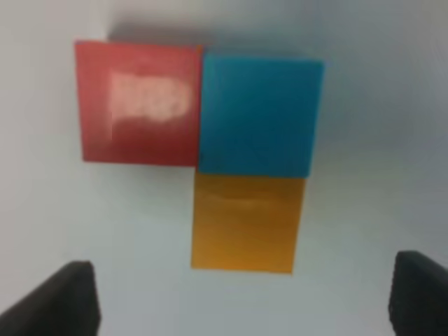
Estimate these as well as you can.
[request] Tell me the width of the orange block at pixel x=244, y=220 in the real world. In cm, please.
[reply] 3.9 cm
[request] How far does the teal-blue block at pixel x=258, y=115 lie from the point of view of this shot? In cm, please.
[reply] 13.9 cm
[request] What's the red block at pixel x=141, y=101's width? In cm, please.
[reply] 4.0 cm
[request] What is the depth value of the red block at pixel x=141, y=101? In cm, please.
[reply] 14.0 cm
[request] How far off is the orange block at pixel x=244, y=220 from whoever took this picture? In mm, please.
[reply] 156 mm
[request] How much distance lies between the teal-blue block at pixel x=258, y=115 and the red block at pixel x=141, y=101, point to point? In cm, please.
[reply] 3.9 cm
